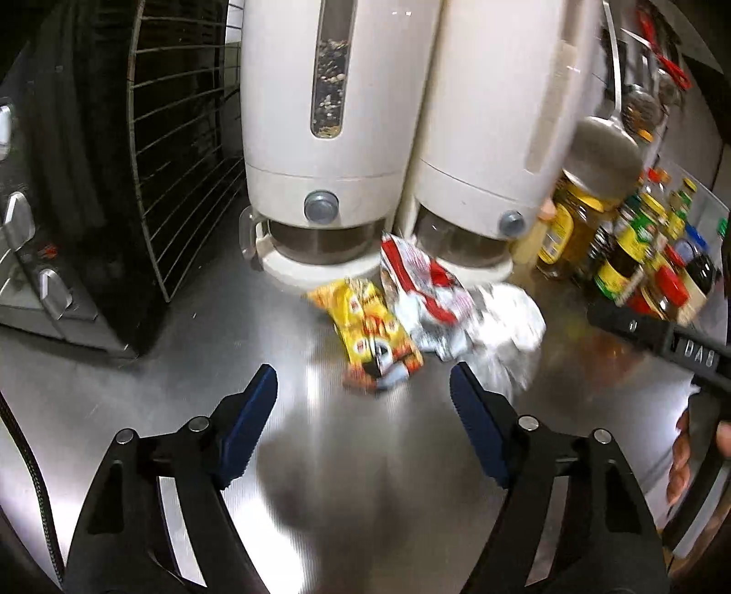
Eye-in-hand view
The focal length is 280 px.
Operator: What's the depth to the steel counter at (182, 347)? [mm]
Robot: around 205 mm
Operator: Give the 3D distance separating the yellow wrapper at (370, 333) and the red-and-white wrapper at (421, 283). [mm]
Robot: around 62 mm
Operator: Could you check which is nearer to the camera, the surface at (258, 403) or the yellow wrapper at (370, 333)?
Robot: the surface at (258, 403)
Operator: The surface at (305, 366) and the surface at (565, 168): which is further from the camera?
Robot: the surface at (565, 168)
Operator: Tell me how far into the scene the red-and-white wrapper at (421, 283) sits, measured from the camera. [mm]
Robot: around 231 mm
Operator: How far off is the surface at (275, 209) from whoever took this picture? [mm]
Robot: around 217 mm
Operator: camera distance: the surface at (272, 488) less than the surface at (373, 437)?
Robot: yes
